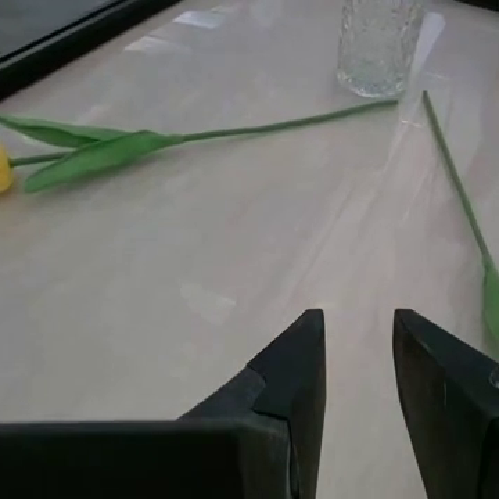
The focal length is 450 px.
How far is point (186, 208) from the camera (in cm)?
28.2
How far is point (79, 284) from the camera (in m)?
0.239
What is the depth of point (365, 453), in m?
0.198
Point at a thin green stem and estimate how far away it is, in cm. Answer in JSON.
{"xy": [429, 104], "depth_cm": 38.5}
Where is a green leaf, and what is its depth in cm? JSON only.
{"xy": [108, 154], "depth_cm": 28.7}
